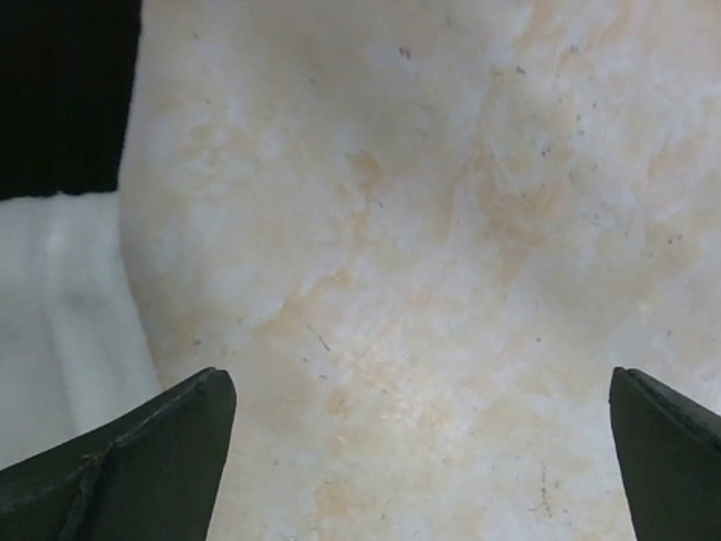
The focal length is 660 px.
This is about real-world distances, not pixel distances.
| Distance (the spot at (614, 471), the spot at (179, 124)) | 27.9 centimetres |
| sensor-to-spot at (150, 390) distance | 26.3 centimetres |
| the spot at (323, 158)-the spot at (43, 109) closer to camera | The spot at (43, 109) |
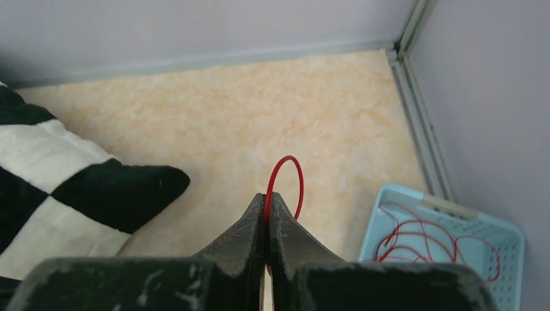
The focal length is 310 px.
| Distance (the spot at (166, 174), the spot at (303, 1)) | 41.4 centimetres |
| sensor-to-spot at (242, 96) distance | 64.9 centimetres |
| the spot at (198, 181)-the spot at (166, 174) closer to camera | The spot at (166, 174) |
